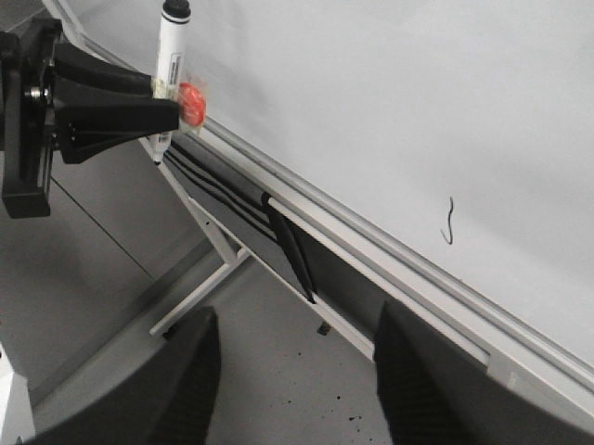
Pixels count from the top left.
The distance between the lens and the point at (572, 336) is 10.3 inches.
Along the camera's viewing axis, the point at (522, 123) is 7.3 inches out.
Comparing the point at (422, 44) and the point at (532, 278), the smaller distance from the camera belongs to the point at (422, 44).
